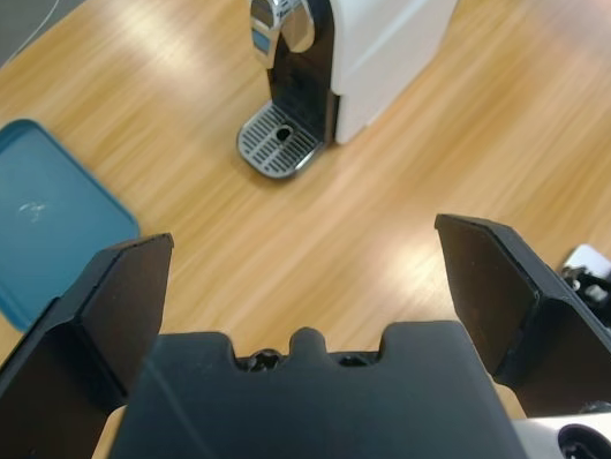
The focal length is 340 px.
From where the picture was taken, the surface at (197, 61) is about 462 millimeters away.
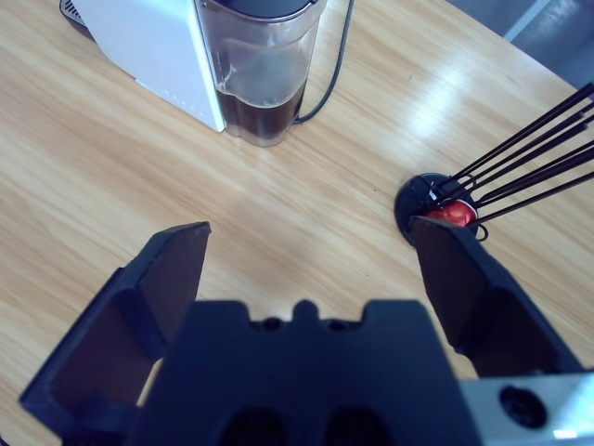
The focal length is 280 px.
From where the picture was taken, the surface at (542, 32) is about 1339 millimeters away.
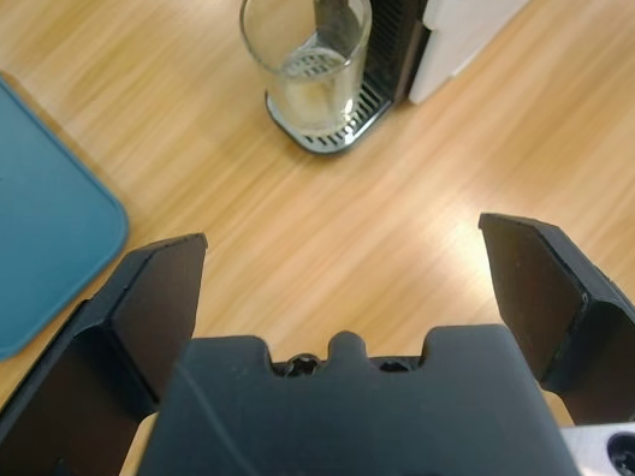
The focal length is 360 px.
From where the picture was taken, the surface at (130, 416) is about 86 millimeters away.
